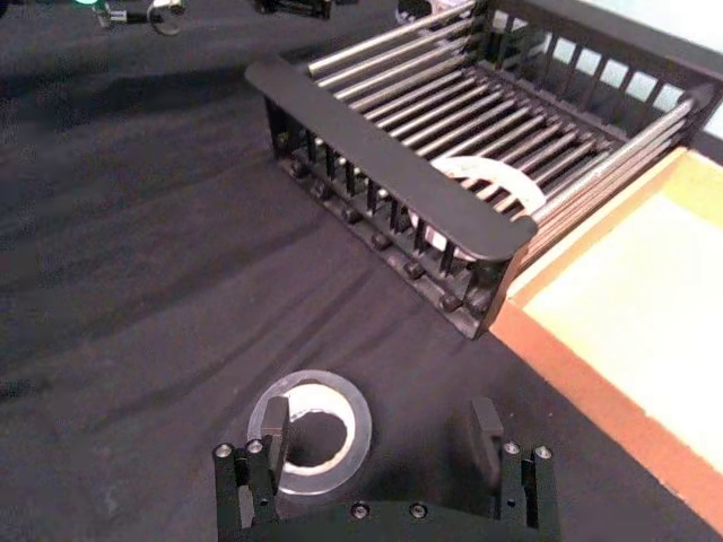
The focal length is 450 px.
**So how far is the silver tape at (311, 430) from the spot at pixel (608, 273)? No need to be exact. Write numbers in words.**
Twenty-two centimetres.

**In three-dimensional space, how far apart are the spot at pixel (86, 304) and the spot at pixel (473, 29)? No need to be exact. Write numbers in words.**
Thirty-nine centimetres.

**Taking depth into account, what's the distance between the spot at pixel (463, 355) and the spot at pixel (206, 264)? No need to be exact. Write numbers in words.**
Eighteen centimetres.

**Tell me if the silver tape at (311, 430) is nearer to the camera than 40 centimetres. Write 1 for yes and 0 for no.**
1

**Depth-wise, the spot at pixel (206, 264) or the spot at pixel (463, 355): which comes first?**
The spot at pixel (463, 355).

